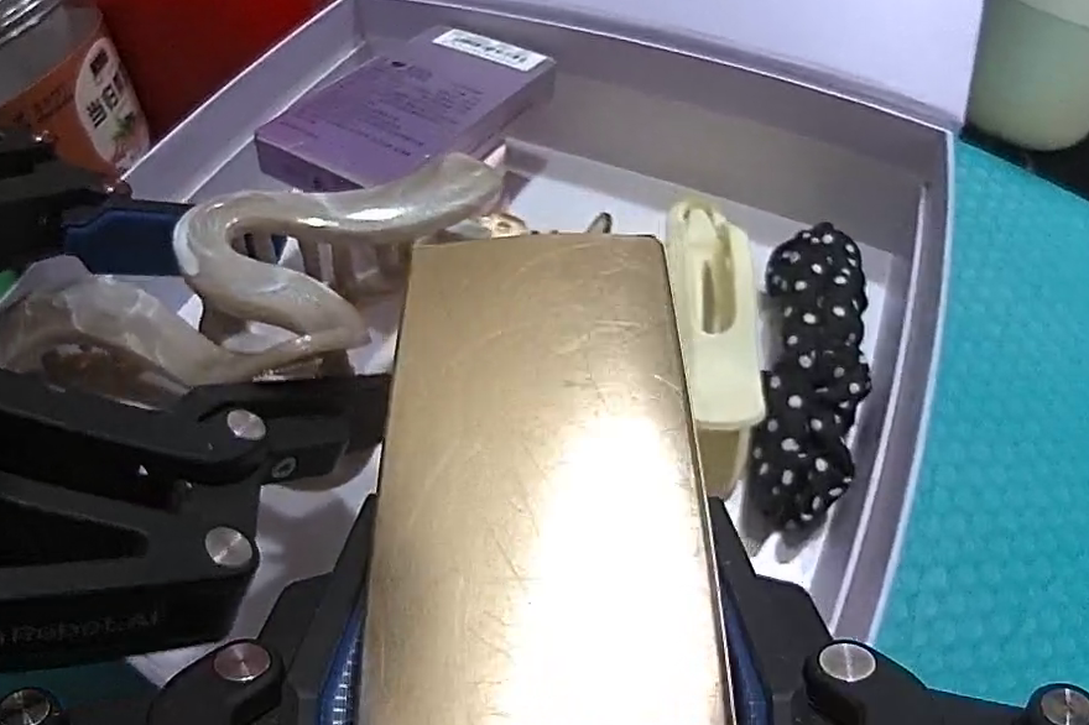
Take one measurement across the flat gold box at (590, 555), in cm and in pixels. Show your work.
Real size ≈ 4.3 cm
Edge pixels: (371, 555), (712, 555)
Size in the image = 712 - 371 = 341 px
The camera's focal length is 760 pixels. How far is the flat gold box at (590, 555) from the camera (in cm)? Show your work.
Depth = focal length * real size / size in the image = 760 * 4.3 / 341 = 9.6 cm
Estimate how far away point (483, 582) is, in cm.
8.9
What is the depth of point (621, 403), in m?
0.104
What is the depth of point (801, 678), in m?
0.073
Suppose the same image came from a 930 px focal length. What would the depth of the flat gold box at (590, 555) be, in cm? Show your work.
Depth = focal length * real size / size in the image = 930 * 4.3 / 341 = 11.7 cm
